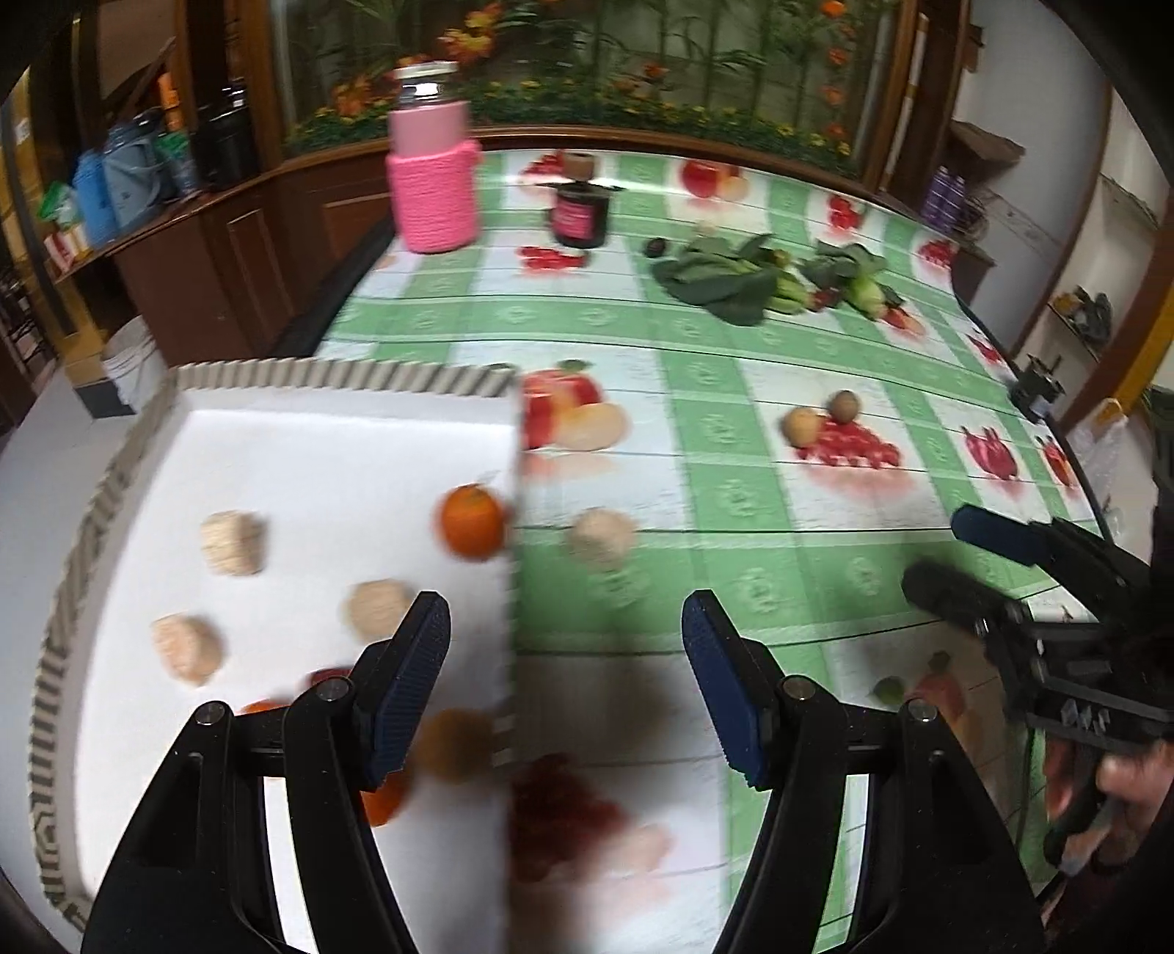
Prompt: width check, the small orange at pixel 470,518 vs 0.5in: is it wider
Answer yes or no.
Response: Yes

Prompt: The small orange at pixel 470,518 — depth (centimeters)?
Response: 17cm

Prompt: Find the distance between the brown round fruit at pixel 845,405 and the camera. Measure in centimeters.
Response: 25cm

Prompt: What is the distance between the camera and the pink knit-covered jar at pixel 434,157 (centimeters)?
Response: 29cm

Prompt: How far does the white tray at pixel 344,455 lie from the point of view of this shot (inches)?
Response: 8in

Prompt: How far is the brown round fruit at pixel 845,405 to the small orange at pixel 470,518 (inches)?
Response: 9in

